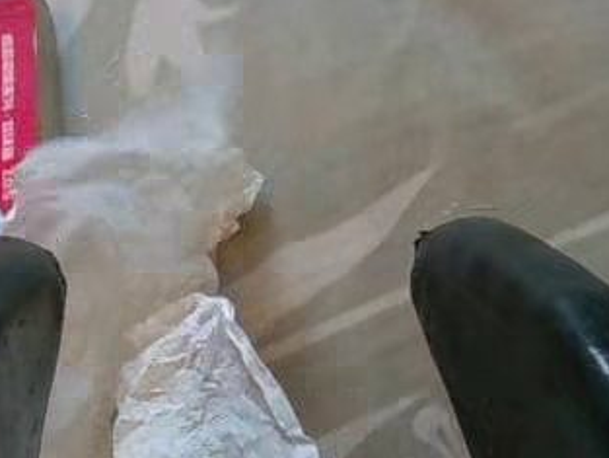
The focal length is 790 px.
Prompt: What depth would a depth sensor at the camera report for the spot at [489, 336]? A rough figure will do. Use a full sentence.
Response: The range from the camera to the spot at [489, 336] is 9 cm.

Prompt: Distance of the spot at [261, 166] relative to the spot at [574, 151]? A rough figure will do. Use a full sentence.
Response: Going straight from the spot at [574, 151] to the spot at [261, 166] covers 7 cm.

Prompt: Between the spot at [261, 166] and the spot at [193, 435], which is at greater depth? Use a full sentence.
Response: Between the spot at [261, 166] and the spot at [193, 435], the more distant from the lens is the spot at [261, 166].

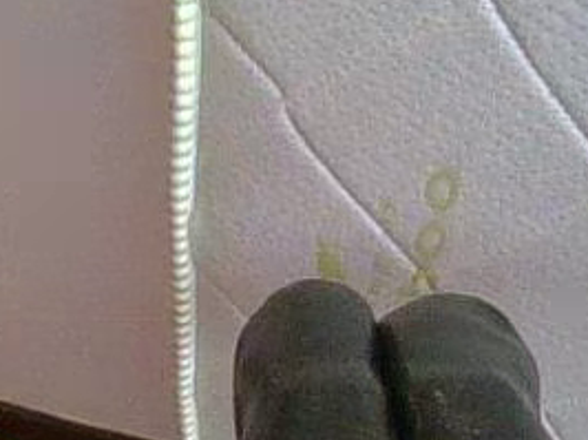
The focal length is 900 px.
Prompt: What depth would a depth sensor at the camera report for the spot at [32, 107]? A rough figure will do. Use a full sentence.
Response: The range from the camera to the spot at [32, 107] is 61 cm.

Prompt: Distance of the spot at [474, 5] relative to the spot at [69, 91]? A rough figure will do. Use a full sentence.
Response: Going straight from the spot at [69, 91] to the spot at [474, 5] covers 32 cm.

Prompt: Between the spot at [509, 124] and the spot at [69, 91], which is at greater depth? Use a full sentence.
Response: Between the spot at [509, 124] and the spot at [69, 91], the more distant from the lens is the spot at [69, 91].

